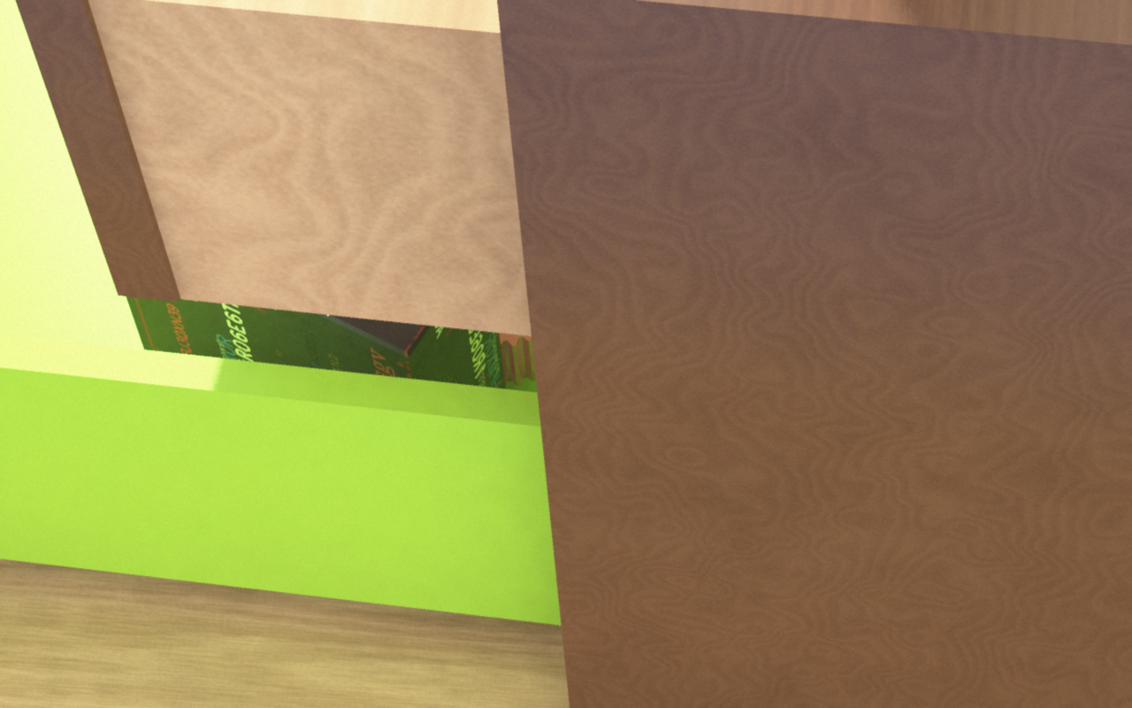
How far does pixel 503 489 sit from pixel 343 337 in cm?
5.1

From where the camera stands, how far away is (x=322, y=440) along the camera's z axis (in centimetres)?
55.2

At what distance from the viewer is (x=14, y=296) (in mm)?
665

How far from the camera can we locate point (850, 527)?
1.668ft

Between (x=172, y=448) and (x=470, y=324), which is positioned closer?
(x=470, y=324)

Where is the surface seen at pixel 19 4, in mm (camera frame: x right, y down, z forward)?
(-92, -58, 434)

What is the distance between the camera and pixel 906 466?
485mm

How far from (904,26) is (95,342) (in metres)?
0.329

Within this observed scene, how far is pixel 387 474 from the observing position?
0.561 meters

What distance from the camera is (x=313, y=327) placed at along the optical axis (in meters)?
0.577

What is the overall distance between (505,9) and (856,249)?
77mm

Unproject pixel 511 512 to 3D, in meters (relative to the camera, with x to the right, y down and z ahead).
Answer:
(-0.012, 0.035, 0.567)

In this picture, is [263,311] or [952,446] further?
[263,311]

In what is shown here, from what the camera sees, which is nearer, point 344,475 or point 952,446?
point 952,446

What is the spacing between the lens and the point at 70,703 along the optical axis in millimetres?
620

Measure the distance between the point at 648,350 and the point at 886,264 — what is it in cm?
5.3

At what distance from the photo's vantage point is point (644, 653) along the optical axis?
1.878 feet

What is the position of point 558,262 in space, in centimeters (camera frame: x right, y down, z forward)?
(-0.1, -1.6, 44.4)

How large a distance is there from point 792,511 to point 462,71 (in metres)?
0.123

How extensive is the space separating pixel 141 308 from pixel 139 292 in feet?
0.374

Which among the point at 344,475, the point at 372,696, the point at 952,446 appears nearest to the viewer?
the point at 952,446

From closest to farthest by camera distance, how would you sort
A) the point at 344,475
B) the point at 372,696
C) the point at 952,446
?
the point at 952,446 → the point at 344,475 → the point at 372,696

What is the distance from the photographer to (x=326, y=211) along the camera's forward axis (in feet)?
1.565
